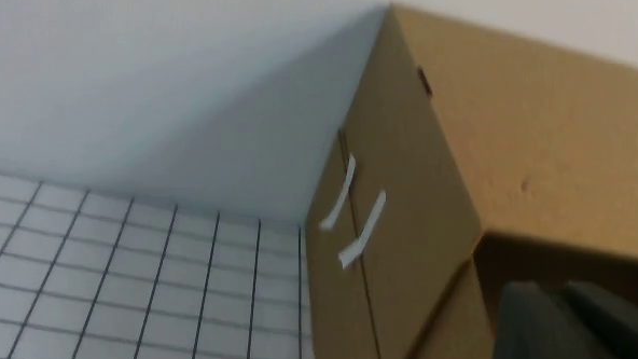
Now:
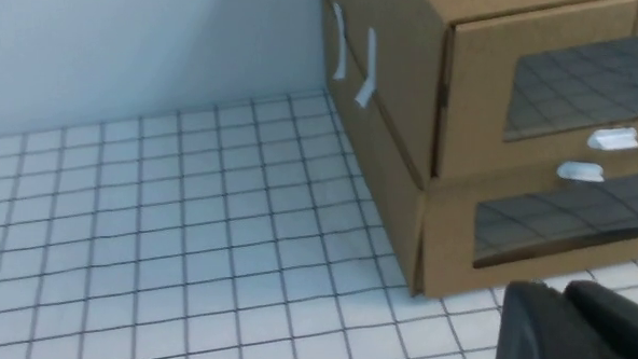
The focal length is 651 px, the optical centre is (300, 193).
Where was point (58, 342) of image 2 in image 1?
out of view
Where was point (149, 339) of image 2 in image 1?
out of view
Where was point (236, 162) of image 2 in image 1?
[175, 277]
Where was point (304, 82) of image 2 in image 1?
[279, 211]
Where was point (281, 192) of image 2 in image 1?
[214, 329]
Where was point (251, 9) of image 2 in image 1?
[251, 119]
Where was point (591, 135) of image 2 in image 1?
out of view
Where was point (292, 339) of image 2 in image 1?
out of view
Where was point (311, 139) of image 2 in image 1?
[269, 279]
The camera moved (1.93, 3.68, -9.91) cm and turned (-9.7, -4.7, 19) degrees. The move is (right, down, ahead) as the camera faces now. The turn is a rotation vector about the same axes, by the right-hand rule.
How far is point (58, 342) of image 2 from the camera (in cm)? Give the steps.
In image 1: out of view, so can't triangulate
Estimated depth: about 59.7 cm
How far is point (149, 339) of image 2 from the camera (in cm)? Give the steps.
In image 1: out of view, so can't triangulate
Estimated depth: about 59.3 cm
